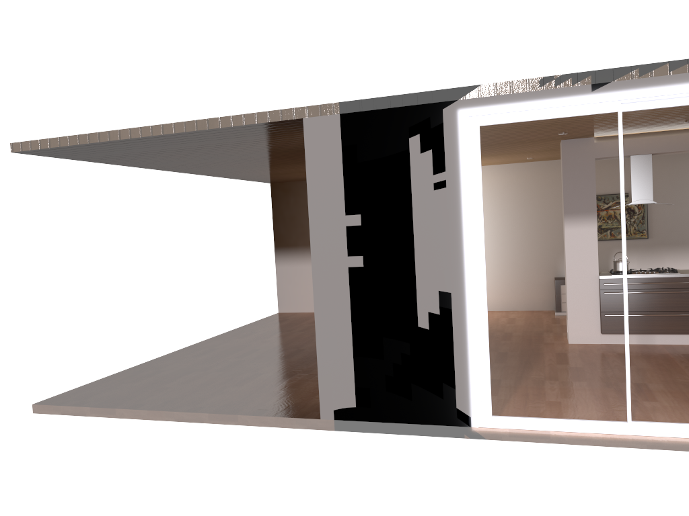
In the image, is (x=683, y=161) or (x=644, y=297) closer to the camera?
(x=644, y=297)

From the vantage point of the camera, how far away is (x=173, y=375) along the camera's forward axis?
738 cm

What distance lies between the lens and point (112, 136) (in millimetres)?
5883

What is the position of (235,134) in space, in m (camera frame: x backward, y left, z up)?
(-5.93, 1.09, 1.23)

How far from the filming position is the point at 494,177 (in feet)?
35.9

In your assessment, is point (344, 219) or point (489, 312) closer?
point (344, 219)

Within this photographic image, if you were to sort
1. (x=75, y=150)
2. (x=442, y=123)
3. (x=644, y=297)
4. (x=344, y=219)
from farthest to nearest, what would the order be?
(x=644, y=297) → (x=75, y=150) → (x=344, y=219) → (x=442, y=123)

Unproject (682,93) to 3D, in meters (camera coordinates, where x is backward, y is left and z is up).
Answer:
(-4.35, -2.46, 1.20)

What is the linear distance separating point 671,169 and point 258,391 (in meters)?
7.94

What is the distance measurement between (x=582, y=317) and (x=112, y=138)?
6115mm

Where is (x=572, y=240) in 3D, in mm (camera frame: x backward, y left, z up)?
(-7858, -2999, 226)

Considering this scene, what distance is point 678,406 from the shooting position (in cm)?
520

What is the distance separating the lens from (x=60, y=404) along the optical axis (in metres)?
6.35

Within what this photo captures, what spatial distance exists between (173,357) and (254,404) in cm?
299

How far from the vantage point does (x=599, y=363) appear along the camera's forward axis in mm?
6849

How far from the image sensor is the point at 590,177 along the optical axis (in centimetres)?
774

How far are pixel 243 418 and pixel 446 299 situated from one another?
2.26m

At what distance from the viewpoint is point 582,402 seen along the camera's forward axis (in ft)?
17.9

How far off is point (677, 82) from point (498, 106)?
1.26m

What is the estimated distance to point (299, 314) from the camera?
12.1 metres

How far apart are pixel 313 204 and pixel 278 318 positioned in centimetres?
674

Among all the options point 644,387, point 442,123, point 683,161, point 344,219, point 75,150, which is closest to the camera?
point 442,123

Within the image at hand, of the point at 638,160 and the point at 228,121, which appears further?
the point at 638,160
